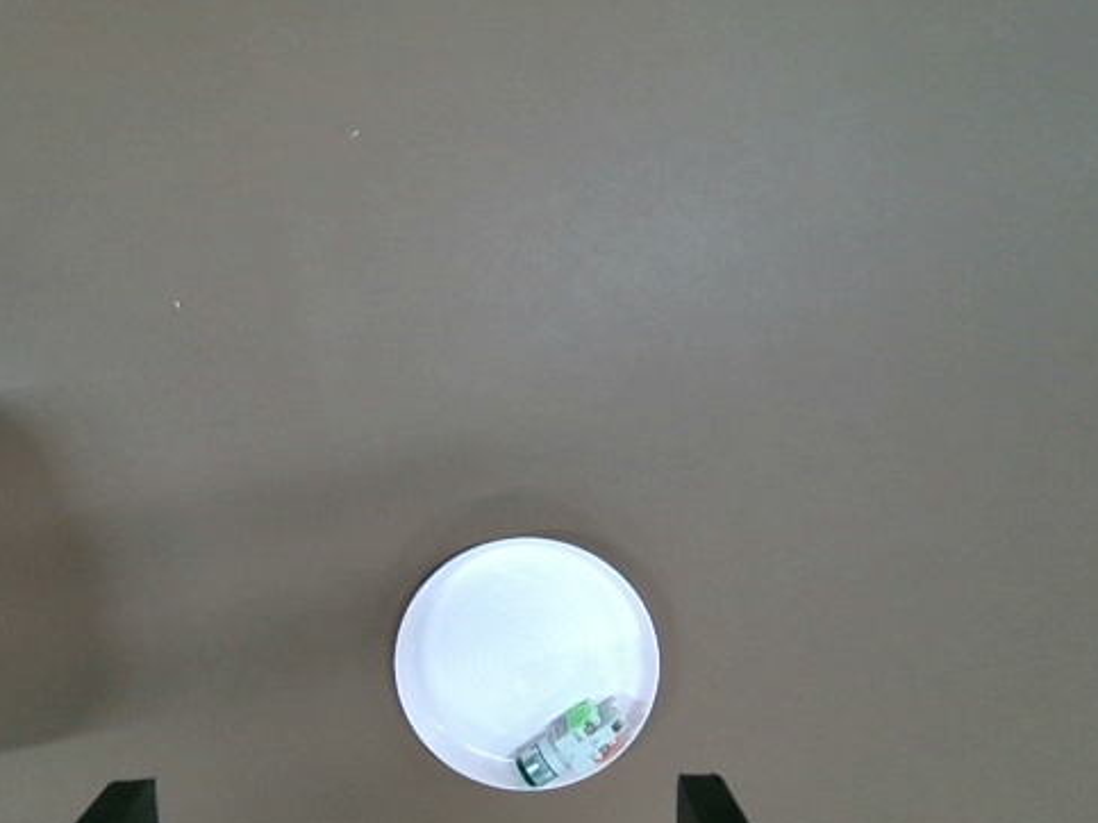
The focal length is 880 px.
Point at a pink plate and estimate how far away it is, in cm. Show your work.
Pixel: (483, 651)
Edges: (394, 663), (660, 663)
Span in the image = 660 - 394 = 266 px
Real span: about 18.7 cm
Depth = focal length * real span / span in the image = 880 * 18.7 / 266 = 61.9 cm
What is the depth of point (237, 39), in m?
0.58
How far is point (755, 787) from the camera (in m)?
0.64
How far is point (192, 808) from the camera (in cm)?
65.7
